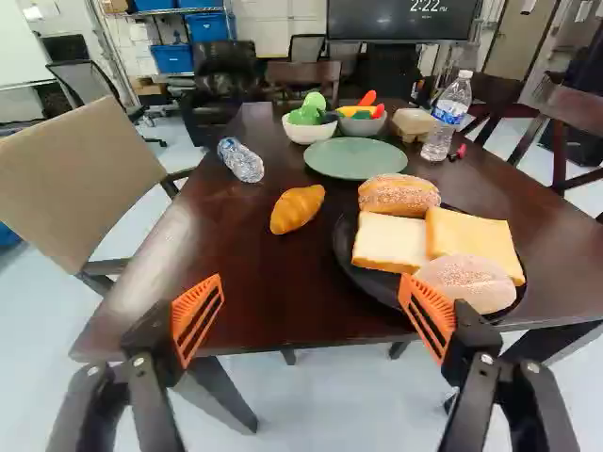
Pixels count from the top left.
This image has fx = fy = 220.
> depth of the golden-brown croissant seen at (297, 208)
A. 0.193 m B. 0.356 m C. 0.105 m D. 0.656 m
B
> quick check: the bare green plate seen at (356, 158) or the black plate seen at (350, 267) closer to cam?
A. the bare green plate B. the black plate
B
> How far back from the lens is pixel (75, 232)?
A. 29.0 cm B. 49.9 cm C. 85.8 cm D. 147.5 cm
B
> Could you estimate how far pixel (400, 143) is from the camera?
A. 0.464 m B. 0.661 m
B
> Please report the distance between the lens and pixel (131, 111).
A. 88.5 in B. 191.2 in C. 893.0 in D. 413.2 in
A
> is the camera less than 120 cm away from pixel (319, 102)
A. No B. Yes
B
